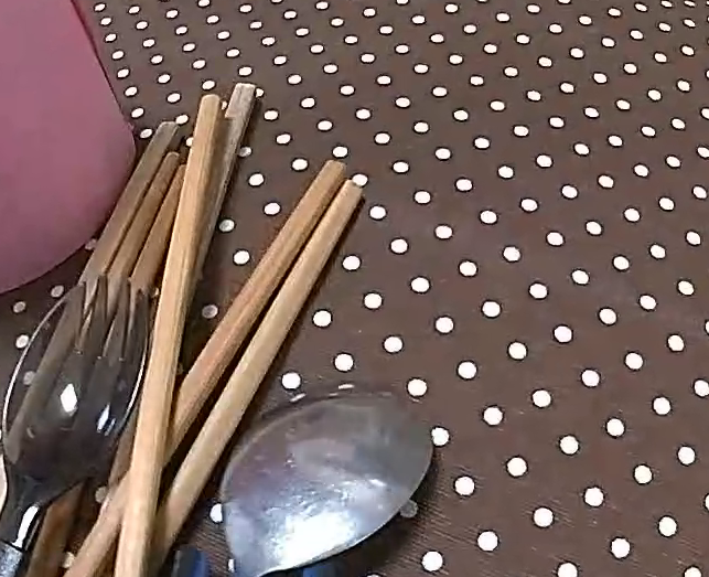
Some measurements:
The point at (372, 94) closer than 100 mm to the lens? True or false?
False.
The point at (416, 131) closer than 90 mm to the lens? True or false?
False.
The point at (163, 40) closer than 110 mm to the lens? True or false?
False.
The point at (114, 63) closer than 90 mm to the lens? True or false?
False.
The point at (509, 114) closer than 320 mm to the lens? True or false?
True.
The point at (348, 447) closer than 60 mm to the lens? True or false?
False.
